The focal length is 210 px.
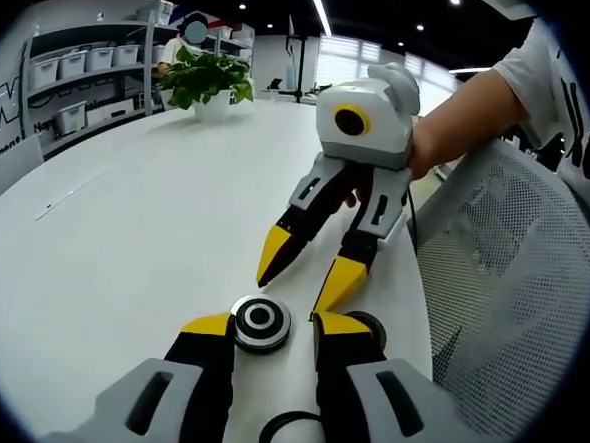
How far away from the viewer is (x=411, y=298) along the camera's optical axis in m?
0.174

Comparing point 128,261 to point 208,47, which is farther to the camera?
point 208,47

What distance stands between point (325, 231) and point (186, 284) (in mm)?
158

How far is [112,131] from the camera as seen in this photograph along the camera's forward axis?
0.639m

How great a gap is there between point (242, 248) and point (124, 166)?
36.6 cm

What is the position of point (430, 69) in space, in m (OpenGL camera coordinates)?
(3.481, 3.765, -3.459)

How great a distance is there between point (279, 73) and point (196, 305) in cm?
545.0

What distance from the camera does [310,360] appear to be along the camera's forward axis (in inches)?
4.85

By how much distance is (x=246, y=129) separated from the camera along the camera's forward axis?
60.5 cm

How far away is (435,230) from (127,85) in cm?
312.5

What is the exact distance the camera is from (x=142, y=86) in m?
1.755

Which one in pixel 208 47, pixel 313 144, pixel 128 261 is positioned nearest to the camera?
pixel 128 261

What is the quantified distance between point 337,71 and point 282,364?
569.8 centimetres

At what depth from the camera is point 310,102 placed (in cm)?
298.6

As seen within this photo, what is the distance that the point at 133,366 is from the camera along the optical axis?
0.088m

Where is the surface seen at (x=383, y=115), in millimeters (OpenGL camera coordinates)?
(61, 71, -122)

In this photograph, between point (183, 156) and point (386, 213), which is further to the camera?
point (183, 156)

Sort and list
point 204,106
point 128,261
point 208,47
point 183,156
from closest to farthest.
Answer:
point 128,261, point 183,156, point 204,106, point 208,47

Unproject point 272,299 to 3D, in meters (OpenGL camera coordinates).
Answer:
(-0.015, -0.055, -0.142)

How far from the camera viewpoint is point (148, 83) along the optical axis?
1.542 meters

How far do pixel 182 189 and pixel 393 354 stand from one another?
32.2cm

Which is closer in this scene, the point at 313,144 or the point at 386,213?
the point at 386,213

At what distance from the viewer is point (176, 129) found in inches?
23.44
